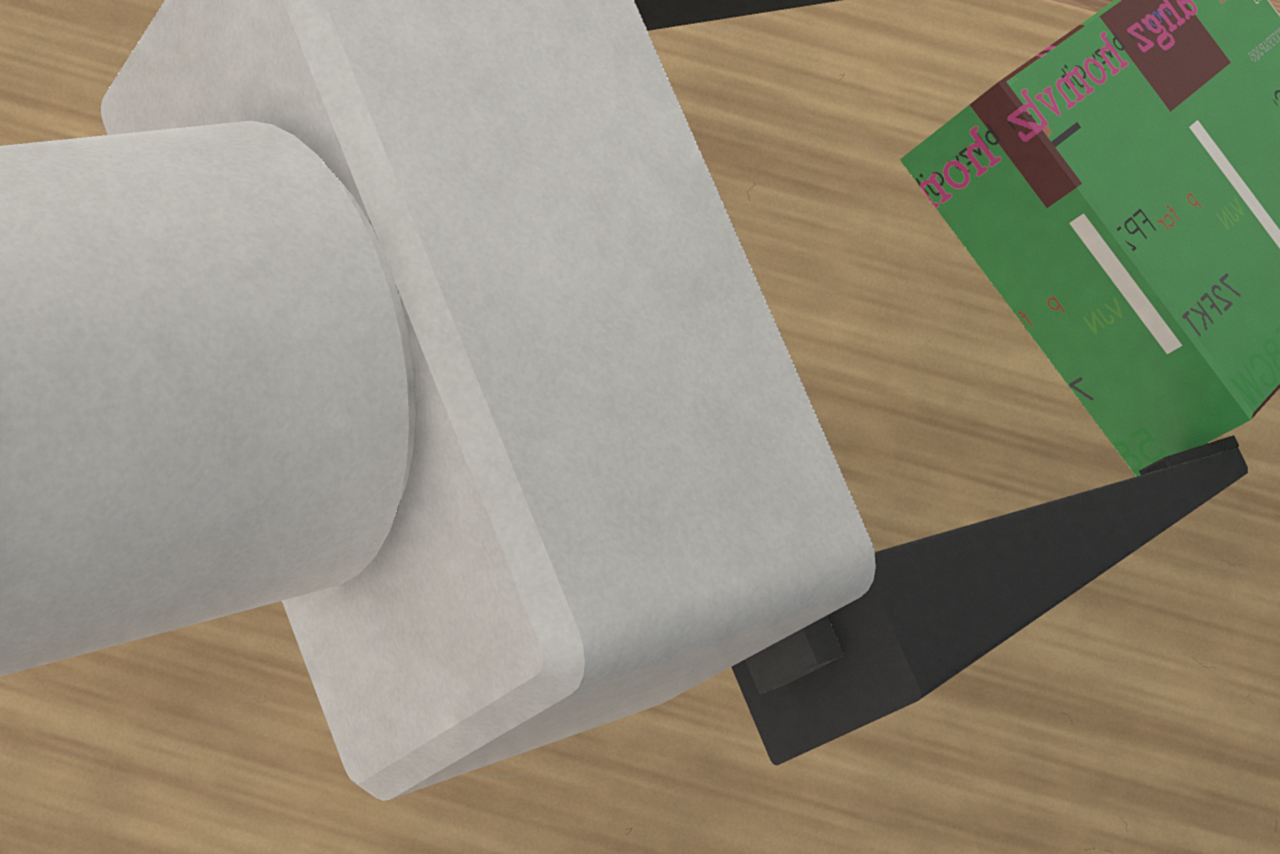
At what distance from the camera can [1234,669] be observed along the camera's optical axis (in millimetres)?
485

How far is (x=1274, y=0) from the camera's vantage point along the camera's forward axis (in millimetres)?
1424

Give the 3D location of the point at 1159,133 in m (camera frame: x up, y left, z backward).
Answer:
(0.051, -0.090, -0.353)

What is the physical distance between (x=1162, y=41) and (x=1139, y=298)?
0.182ft

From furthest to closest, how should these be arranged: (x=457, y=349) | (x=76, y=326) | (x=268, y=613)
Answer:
(x=268, y=613) → (x=457, y=349) → (x=76, y=326)

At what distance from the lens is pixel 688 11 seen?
33.3 centimetres

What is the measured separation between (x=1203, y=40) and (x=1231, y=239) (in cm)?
4.3

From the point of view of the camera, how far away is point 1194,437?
0.345m

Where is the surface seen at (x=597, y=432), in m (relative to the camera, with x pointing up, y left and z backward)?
(-0.001, 0.005, -0.241)

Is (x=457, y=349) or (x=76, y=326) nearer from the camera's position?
(x=76, y=326)

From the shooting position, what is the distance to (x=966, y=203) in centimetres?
35.1

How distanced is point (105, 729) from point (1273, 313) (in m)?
0.285

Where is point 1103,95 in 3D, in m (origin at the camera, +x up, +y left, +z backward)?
(0.057, -0.079, -0.349)

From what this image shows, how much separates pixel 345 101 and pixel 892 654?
10.1cm

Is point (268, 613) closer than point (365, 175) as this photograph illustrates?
No

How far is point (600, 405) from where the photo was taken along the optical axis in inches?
9.54

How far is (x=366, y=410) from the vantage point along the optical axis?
0.758ft

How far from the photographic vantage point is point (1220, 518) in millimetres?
491

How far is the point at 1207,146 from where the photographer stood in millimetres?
360

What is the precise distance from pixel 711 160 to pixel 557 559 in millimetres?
289

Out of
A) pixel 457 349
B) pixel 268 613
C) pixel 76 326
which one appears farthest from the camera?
pixel 268 613

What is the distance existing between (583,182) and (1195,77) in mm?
157
